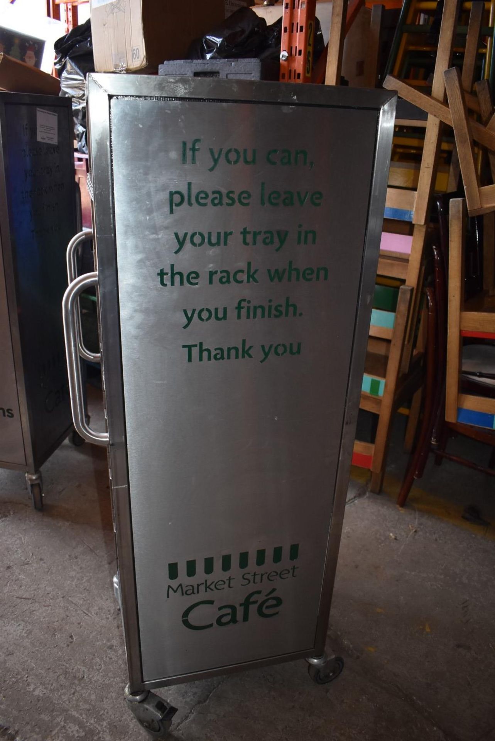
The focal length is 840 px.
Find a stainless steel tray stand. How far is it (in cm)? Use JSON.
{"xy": [218, 377], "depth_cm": 197.3}
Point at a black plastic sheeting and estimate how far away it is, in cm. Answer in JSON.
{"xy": [247, 38], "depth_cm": 263.0}
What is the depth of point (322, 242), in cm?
191.4
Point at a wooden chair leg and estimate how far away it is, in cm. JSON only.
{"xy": [454, 307], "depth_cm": 273.7}
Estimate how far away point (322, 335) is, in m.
1.992
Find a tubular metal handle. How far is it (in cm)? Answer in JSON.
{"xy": [74, 359], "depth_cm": 199.1}
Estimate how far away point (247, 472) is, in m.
2.077
